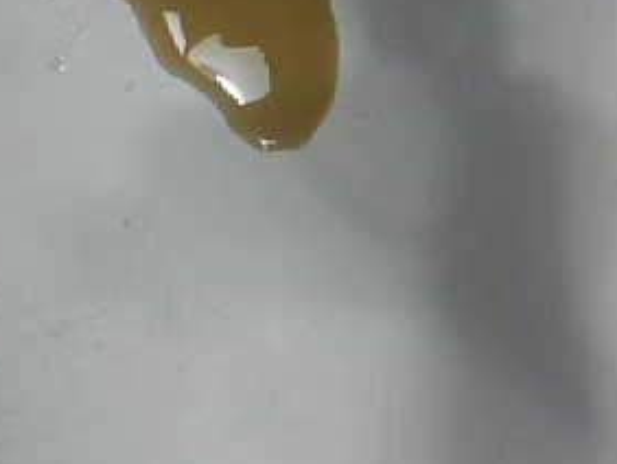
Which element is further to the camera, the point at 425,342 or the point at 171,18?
the point at 425,342

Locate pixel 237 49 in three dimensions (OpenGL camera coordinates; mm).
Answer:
(-21, 53, -328)

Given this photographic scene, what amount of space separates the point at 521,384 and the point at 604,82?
4.53 inches

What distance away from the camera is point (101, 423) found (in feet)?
1.082

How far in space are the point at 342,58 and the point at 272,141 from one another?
1.34 inches

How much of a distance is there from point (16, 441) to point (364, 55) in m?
0.153

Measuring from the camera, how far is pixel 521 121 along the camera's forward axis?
39.1 centimetres

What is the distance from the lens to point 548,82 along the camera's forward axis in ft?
1.300

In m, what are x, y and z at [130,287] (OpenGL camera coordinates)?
(-0.052, -0.016, -0.330)

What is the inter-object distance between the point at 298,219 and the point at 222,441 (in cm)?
7.2

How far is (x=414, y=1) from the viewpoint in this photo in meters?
0.363

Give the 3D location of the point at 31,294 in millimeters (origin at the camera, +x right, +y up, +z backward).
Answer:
(-75, -17, -312)

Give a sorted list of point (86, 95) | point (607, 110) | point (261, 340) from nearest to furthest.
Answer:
point (86, 95), point (261, 340), point (607, 110)

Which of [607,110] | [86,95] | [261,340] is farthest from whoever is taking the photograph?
[607,110]

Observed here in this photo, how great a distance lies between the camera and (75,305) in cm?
32.0

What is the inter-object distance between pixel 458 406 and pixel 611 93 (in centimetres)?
12.9

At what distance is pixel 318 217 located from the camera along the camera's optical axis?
360mm

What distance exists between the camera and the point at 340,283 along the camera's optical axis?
369 millimetres

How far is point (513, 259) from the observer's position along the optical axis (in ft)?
1.315

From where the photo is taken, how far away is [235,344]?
1.161 feet

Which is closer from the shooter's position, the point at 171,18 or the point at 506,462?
the point at 171,18

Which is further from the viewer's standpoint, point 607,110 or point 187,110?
point 607,110

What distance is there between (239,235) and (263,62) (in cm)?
5.4
